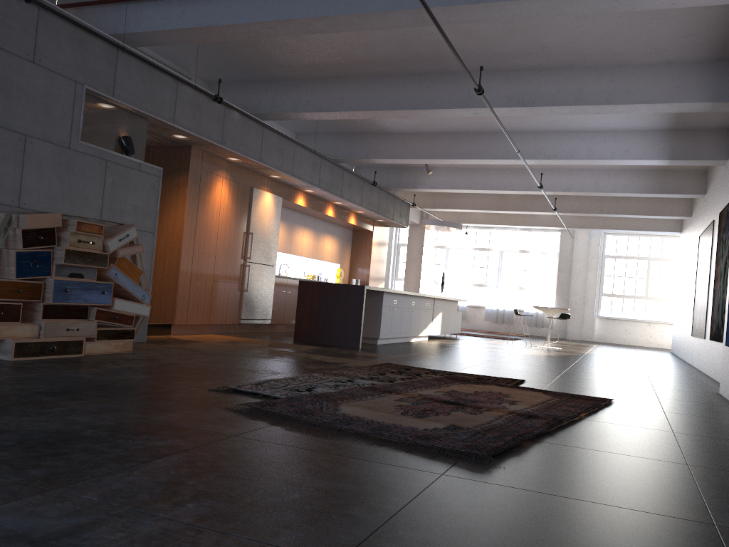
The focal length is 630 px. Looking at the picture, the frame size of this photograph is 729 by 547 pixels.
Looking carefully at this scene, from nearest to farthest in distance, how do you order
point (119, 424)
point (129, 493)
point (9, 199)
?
1. point (129, 493)
2. point (119, 424)
3. point (9, 199)

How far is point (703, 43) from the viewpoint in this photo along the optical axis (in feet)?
23.4

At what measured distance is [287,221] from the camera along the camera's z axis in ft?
41.8

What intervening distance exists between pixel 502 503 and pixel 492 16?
4786 mm

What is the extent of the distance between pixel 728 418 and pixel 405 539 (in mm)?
4525

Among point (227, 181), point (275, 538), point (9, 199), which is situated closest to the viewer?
point (275, 538)

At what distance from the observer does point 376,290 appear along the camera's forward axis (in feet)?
35.2

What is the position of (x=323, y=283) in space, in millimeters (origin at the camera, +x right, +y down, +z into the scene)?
(-1058, -54, 9841)

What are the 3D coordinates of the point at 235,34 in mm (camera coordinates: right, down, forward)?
(-1682, -2719, 6784)

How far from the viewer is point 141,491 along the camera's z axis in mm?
2249

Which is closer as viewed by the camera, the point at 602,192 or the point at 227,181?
the point at 227,181

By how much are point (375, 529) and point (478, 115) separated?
24.9 ft

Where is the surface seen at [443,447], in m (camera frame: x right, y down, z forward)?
(0.27, 0.82, 3.24)

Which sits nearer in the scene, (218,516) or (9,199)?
(218,516)

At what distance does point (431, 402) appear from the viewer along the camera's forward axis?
15.3ft

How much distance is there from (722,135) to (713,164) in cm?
48

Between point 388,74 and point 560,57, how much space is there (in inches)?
95.7

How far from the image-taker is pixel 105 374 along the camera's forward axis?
487 cm

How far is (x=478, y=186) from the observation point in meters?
14.4

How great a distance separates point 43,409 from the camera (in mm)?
3451

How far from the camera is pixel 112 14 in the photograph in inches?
279

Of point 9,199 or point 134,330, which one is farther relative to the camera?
point 134,330

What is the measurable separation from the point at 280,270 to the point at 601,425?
31.0 ft
